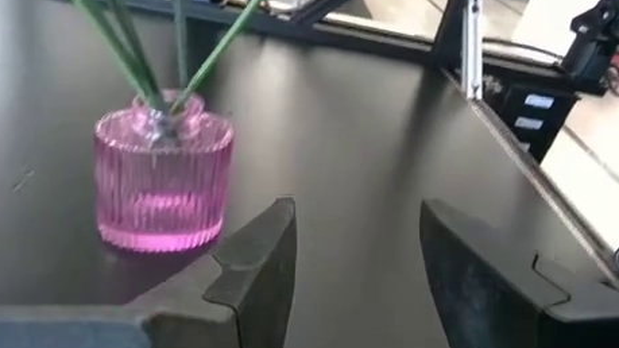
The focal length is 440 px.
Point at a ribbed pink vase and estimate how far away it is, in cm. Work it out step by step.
Pixel: (162, 154)
Edge pixels: (95, 174), (228, 174)
Size in the image = 228 − 95 = 133 px
True size ≈ 6.6 cm
Distance from the camera = focal length × true size ÷ size in the image = 440 × 6.6 ÷ 133 = 21.8 cm
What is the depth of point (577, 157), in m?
2.614
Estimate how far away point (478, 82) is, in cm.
57.8
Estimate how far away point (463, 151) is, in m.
0.425
